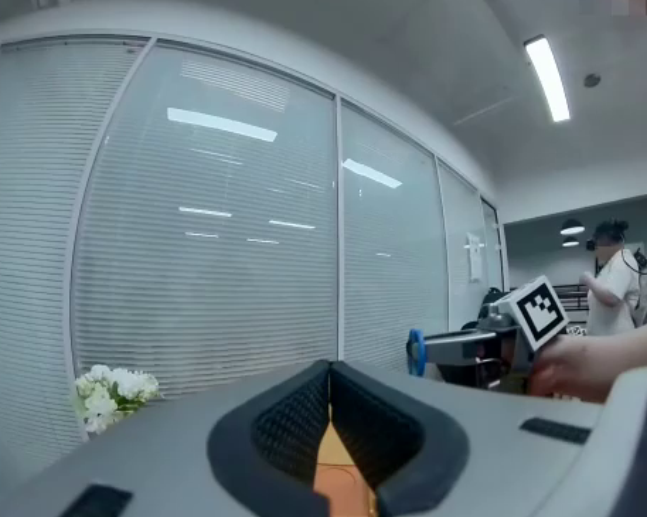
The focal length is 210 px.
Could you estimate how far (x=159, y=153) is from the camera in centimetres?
66.2

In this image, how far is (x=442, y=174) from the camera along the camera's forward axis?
5.948ft

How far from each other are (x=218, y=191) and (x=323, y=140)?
25.38 inches

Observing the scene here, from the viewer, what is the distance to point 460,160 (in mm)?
2160

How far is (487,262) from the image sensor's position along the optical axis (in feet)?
7.43

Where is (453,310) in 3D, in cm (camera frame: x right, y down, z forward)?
(110.7, 44.5, 163.3)

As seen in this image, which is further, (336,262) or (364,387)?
(336,262)

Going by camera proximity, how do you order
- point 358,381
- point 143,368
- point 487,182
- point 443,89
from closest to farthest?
point 358,381 → point 143,368 → point 443,89 → point 487,182

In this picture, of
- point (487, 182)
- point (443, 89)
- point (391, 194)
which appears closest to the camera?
point (391, 194)

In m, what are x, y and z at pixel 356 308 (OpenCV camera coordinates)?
(0.166, 0.253, 1.065)

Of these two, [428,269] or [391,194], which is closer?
[391,194]

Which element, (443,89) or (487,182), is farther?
(487,182)

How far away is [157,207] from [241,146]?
17.24 inches

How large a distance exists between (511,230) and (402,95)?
287.6 centimetres

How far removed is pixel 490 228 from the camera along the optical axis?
257.2 centimetres

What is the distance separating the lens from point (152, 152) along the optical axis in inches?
25.48

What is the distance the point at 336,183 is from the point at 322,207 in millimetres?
177

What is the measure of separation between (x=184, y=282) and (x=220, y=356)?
306 mm

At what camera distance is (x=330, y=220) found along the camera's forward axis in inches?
41.45

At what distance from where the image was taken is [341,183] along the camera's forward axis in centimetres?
111.0

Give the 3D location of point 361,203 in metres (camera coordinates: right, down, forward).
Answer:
(0.215, -0.312, 1.173)

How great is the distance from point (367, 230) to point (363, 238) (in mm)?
63

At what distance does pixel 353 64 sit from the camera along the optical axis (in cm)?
134.8
